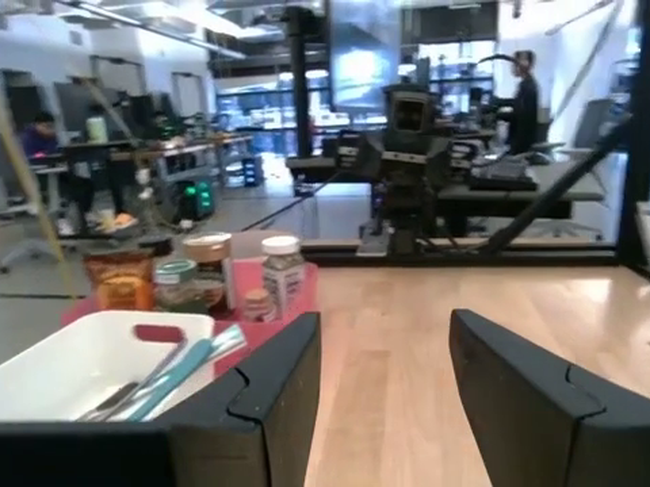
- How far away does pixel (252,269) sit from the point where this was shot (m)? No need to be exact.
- 0.60 m.
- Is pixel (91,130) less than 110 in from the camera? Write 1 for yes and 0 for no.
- 0
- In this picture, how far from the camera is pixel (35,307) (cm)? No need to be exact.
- 286 cm.
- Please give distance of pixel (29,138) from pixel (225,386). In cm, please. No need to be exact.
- 457 cm.
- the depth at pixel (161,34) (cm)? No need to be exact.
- 519 cm.
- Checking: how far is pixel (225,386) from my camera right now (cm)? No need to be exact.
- 7 cm.
